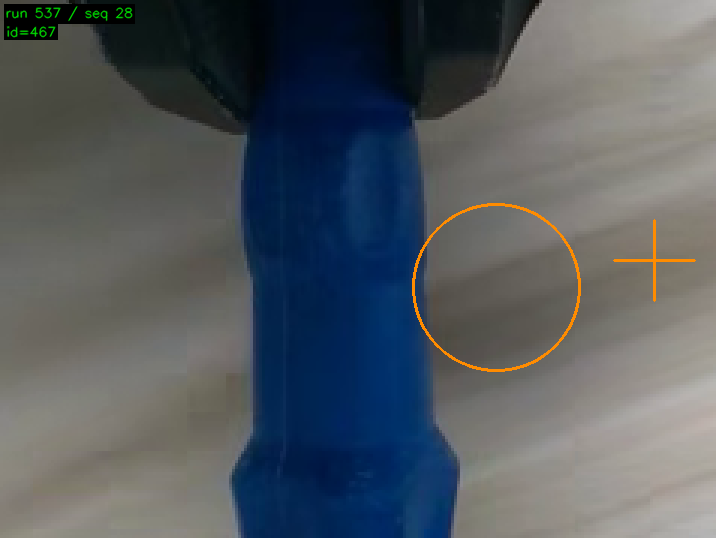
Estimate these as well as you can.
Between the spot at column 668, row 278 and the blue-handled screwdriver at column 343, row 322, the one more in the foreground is the blue-handled screwdriver at column 343, row 322.
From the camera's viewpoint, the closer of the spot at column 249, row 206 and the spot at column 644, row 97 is the spot at column 249, row 206.
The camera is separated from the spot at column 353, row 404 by nine centimetres.
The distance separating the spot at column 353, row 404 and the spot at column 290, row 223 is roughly two centimetres.
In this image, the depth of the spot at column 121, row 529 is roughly sixteen centimetres.
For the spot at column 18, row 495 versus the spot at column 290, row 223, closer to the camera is the spot at column 290, row 223.
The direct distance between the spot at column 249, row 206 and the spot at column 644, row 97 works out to seven centimetres.
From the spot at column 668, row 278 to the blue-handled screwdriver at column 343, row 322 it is seven centimetres.
